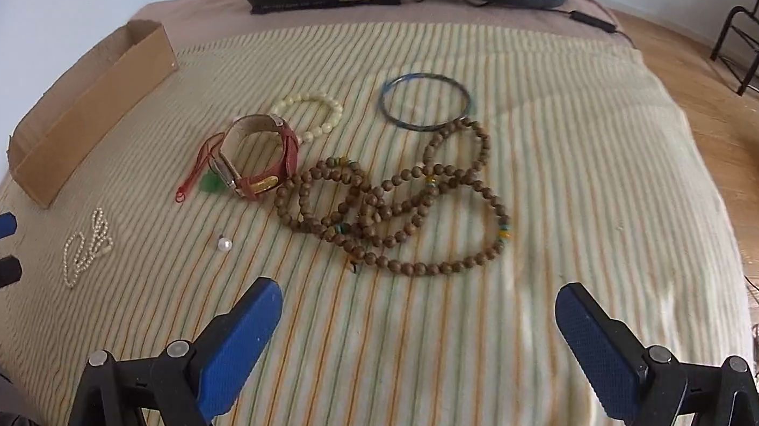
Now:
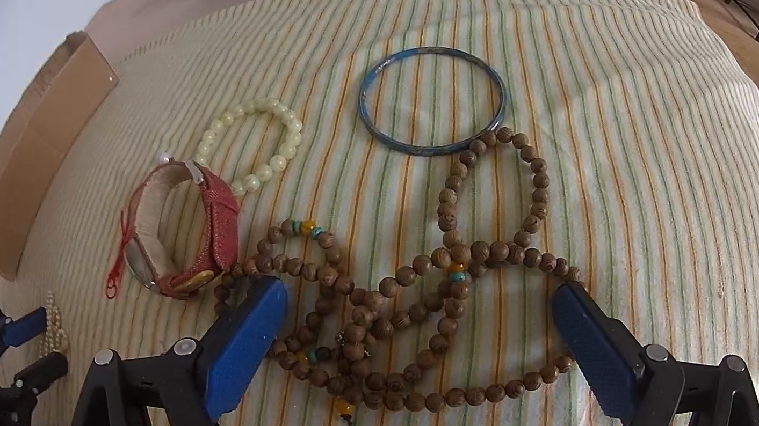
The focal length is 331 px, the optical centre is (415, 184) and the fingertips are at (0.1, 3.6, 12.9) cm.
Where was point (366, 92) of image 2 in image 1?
[385, 95]
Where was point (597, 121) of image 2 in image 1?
[529, 120]
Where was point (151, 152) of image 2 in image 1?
[222, 116]
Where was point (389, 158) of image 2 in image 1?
[397, 130]
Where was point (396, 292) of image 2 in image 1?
[392, 188]
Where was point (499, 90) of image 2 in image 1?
[467, 100]
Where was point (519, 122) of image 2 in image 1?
[477, 117]
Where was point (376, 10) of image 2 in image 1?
[394, 47]
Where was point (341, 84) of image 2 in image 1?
[369, 89]
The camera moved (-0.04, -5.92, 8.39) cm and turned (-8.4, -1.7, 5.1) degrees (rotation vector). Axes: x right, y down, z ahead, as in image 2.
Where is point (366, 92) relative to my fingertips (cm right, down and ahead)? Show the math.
Match in image 1: (385, 95)
Lens distortion: small
With the camera's turn undone = (385, 95) rotated by (8.4, 1.7, -5.1) degrees = (383, 44)
Shift in y = 44 - 92 = -48 px
Pixels from centre = 44 - 184 = -140 px
Depth = (focal length × move down - pixels from centre × move ahead) / shift = (331 × (-5.92) - (-140) × 8.39) / (-48) = (-1959.52 - (-1174.6)) / (-48) = -784.92 / (-48) = 16.4 cm
Right of the camera ≈ -2.6 cm
Down from the camera ≈ -4.8 cm
From the fingertips = (right, down, depth) - fingertips = (-2.6, -4.8, 16.4) - (0.1, 3.6, 12.9) = (-2.7, -8.4, 3.5) cm
Between the fingers? no
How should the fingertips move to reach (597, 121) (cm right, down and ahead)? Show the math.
Match in image 1: (529, 120)
Lens distortion: large, but it mostly cancels out here
With the camera's turn undone = (529, 120) rotated by (8.4, 1.7, -5.1) degrees = (537, 56)
Shift in y = 56 - 121 = -65 px
Pixels from centre = 56 - 184 = -128 px
Depth = (focal length × move down - pixels from centre × move ahead) / shift = (331 × (-5.92) - (-128) × 8.39) / (-65) = (-1959.52 - (-1073.92)) / (-65) = -885.6 / (-65) = 13.6 cm
Right of the camera ≈ 8.4 cm
Down from the camera ≈ -3.0 cm
From the fingertips = (right, down, depth) - fingertips = (8.4, -3.0, 13.6) - (0.1, 3.6, 12.9) = (8.3, -6.6, 0.7) cm
Between the fingers? no
